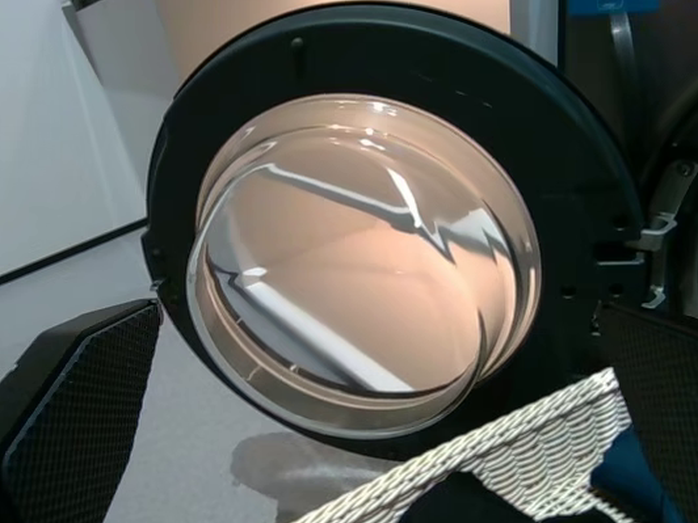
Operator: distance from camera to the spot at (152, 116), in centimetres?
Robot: 123.1cm
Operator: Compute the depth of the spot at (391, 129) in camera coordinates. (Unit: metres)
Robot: 0.353m
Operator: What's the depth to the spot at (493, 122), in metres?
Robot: 0.345m
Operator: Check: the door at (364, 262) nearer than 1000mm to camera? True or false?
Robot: True
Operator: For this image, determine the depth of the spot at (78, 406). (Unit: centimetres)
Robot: 7.4cm
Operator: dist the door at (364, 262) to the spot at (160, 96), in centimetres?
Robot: 92.3cm
